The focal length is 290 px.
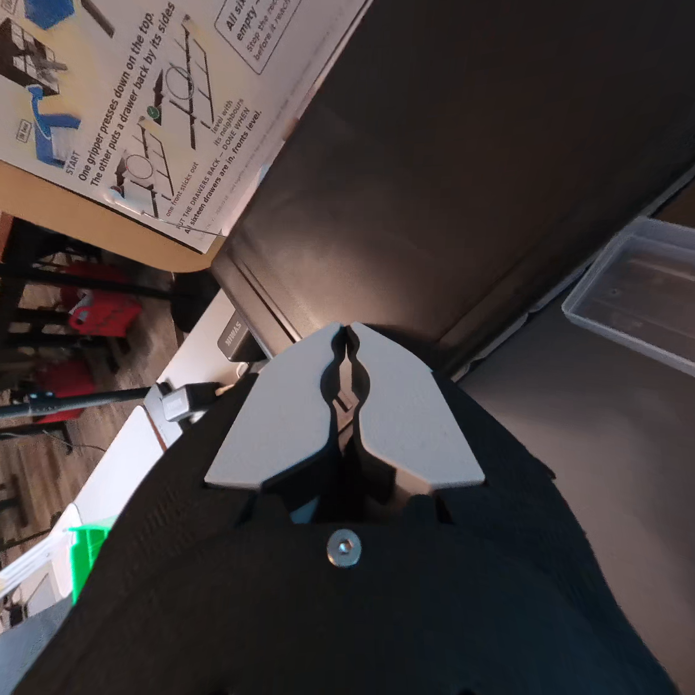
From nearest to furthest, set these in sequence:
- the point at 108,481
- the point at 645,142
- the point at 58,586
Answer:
the point at 645,142
the point at 108,481
the point at 58,586

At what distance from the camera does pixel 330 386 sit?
3.87 inches

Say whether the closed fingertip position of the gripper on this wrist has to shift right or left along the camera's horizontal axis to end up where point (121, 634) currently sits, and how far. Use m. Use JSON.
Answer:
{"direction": "left", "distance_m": 0.031}

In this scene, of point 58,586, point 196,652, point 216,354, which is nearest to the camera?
point 196,652

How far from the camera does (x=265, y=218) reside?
0.177 meters

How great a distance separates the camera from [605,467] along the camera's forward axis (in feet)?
0.865

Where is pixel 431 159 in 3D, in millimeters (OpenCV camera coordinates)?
(37, -83, 129)

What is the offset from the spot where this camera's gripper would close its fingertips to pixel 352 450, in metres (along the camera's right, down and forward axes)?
(0.005, 0.091, 0.086)

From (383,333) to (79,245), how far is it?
83.96 inches

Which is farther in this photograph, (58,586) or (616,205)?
(58,586)

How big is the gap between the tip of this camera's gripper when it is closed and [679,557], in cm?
34.4

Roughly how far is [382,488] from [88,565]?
76.0 centimetres

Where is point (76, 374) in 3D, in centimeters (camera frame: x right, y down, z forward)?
(-197.2, 19.9, 211.9)

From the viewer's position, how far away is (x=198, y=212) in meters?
0.253

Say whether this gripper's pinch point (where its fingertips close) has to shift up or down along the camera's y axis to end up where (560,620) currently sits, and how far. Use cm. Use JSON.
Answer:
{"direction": "down", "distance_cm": 4.9}

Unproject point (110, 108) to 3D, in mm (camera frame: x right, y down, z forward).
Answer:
(-152, -153, 186)

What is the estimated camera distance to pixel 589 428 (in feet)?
0.886

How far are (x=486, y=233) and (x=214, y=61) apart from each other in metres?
0.215

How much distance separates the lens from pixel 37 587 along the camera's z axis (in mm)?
839

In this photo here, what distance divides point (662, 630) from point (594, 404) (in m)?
0.190

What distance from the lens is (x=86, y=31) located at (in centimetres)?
16.1

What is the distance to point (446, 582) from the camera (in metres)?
0.045

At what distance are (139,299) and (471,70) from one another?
7.687 ft

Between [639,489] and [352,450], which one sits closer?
[352,450]

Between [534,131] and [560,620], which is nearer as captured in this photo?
[560,620]

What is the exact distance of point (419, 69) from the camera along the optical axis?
0.132m

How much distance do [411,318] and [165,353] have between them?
2010mm
